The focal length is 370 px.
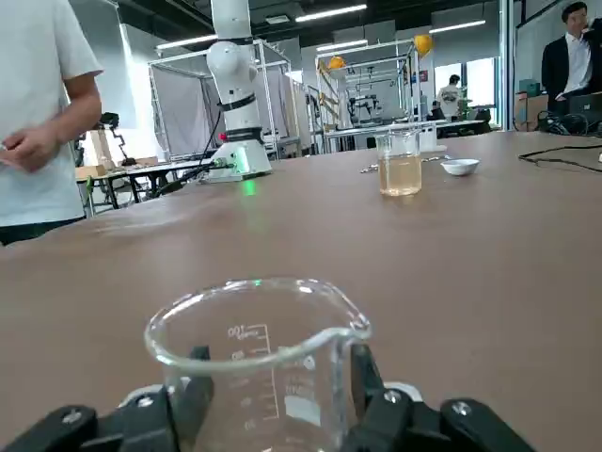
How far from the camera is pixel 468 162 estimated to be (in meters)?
0.695

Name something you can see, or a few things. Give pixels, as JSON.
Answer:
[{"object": "empty beaker", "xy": [259, 368]}]

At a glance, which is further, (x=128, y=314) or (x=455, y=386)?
(x=128, y=314)

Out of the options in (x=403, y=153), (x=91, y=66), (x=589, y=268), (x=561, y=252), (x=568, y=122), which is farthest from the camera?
(x=568, y=122)

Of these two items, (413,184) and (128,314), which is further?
(413,184)

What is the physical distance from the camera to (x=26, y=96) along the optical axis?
2.881 feet

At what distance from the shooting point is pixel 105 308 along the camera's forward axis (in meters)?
0.310

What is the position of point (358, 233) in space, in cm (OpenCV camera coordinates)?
(6.7, 0.6, 43.1)

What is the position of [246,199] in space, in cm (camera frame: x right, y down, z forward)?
(-11.8, -6.1, 77.8)

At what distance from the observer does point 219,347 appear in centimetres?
16.2

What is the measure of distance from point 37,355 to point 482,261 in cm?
34.0

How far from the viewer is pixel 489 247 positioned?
330 mm

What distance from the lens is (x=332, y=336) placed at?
12.4cm

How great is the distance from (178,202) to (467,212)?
63.2 centimetres

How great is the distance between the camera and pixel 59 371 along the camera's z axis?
0.224m

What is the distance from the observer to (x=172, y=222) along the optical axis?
2.069ft

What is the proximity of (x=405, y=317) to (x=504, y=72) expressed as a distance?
168.1cm

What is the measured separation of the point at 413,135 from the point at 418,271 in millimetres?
355
